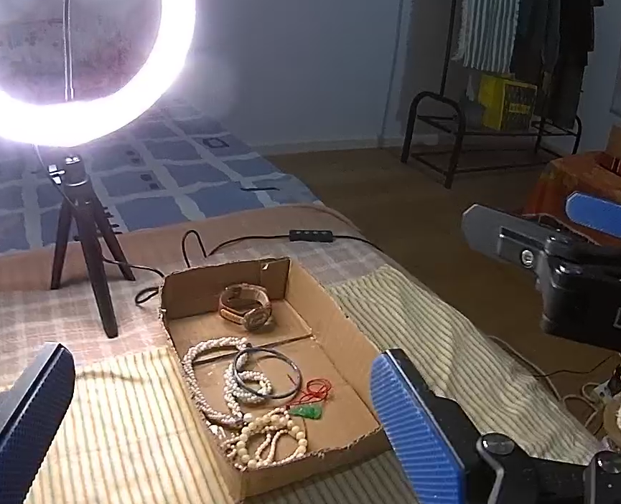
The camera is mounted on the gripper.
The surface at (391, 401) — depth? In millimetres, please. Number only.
113

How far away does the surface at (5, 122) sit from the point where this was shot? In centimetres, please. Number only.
33.2

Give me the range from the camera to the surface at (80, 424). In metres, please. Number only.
0.346

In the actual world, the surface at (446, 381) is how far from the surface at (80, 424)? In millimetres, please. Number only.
384

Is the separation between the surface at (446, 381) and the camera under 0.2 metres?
No.

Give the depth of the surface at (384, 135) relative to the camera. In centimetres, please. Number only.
235.2

